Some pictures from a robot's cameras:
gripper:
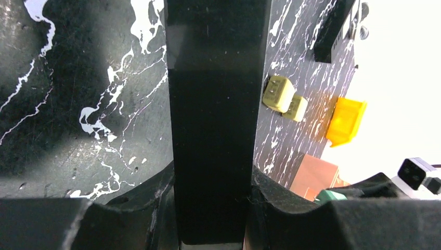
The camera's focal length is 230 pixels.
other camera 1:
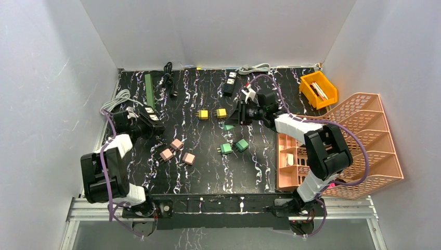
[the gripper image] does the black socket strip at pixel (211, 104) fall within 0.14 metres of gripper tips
Yes.

